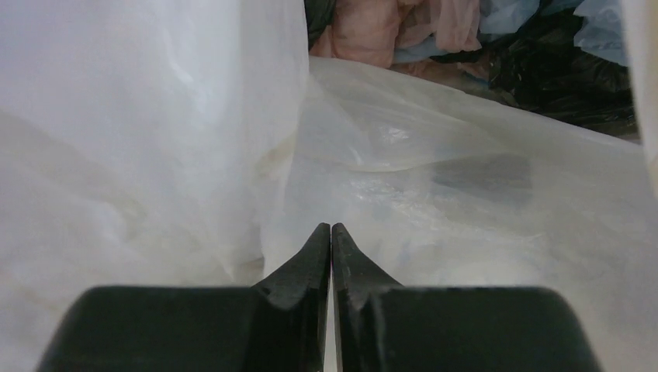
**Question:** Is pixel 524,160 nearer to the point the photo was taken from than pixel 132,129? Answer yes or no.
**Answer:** yes

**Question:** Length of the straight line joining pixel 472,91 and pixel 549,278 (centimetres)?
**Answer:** About 13.9 centimeters, straight-line.

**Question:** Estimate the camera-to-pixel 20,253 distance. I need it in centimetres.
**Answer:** 24.6 centimeters from the camera.

